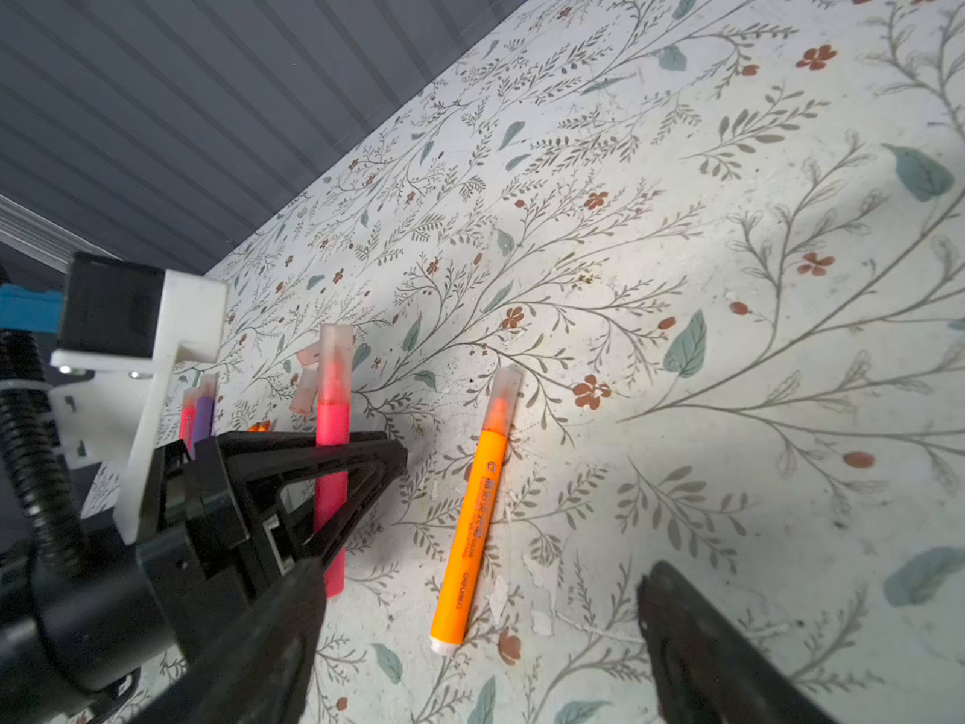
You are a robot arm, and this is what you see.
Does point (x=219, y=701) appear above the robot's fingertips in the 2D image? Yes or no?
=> No.
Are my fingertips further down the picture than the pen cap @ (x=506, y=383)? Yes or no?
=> Yes.
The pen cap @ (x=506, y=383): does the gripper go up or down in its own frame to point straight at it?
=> Move the gripper down.
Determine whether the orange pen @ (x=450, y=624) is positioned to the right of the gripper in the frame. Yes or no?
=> No
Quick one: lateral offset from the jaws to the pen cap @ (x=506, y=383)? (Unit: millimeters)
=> Around 16 mm to the right.
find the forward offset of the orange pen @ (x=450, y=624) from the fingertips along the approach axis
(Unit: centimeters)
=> 5.3 cm from the fingertips.
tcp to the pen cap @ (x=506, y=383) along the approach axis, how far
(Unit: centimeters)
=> Approx. 13.9 cm.
